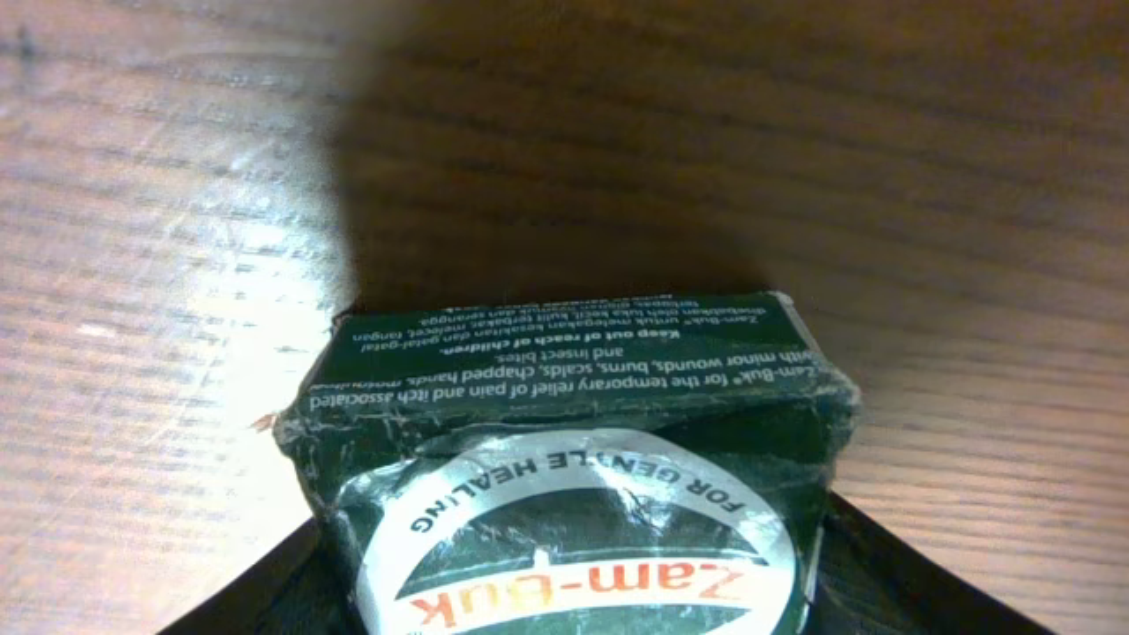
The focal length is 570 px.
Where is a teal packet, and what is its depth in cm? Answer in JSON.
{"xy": [561, 455], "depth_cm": 6.1}
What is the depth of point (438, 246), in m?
0.075
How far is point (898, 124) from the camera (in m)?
0.070
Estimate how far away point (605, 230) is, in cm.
7.5
